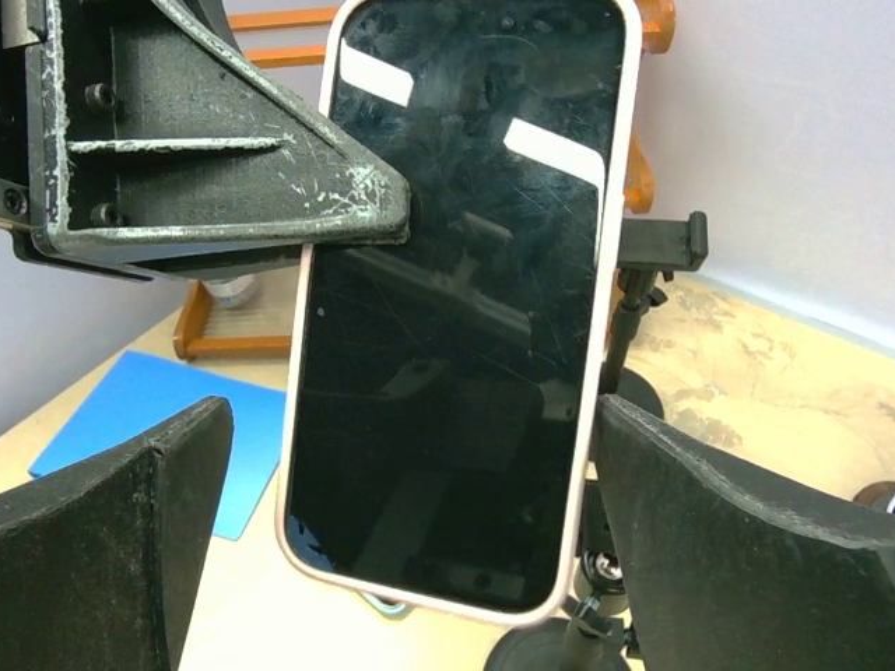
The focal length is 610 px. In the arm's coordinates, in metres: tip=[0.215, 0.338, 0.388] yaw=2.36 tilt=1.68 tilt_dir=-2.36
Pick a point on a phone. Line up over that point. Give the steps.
Phone: pixel (456, 308)
Going straight down, the gripper lands at: (410, 407)
Gap right in the image ≈ 0.013 m
Gap up in the image ≈ 0.013 m
Image right, in the arm's axes = (cos(yaw), sin(yaw)) = (cos(2.36), sin(2.36)) = (-0.710, 0.704)
Image up, in the arm's axes = (-sin(yaw), cos(yaw)) = (-0.704, -0.710)
Move = gap right × image right + gap up × image up = 0.013 × (-0.710, 0.704) + 0.013 × (-0.704, -0.710) = (-0.018, 0.000) m
Target = tip + move = (0.215, 0.338) + (-0.018, 0.000) = (0.197, 0.338) m
Distance to move = √((-0.018)² + 0.000²) = 0.018 m
Lined up before the move (within 0.02 m)? 0.018 < 0.02, so yes
